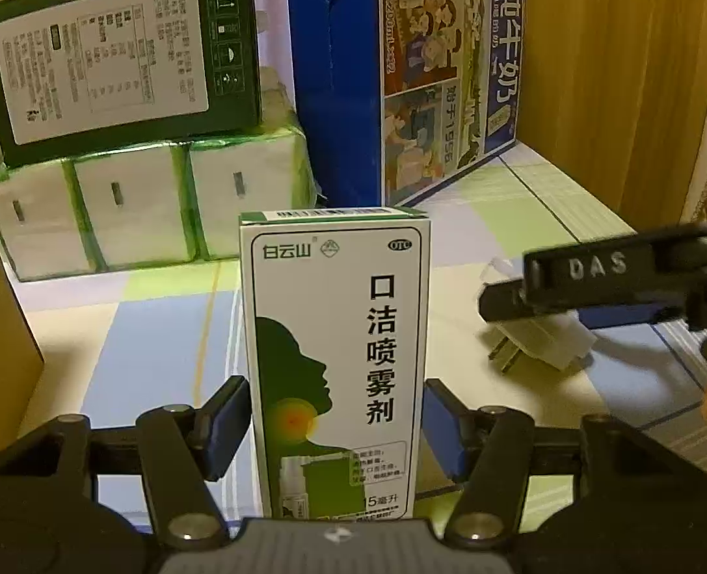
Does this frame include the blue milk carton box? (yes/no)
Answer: Yes
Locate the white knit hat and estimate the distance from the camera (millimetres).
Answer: I can't spot any white knit hat.
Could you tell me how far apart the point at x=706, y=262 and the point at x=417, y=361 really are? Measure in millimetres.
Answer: They're about 97 millimetres apart.
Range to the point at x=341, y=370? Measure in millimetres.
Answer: Its depth is about 142 millimetres.
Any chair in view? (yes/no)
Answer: No
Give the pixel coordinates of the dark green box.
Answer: x=116, y=52
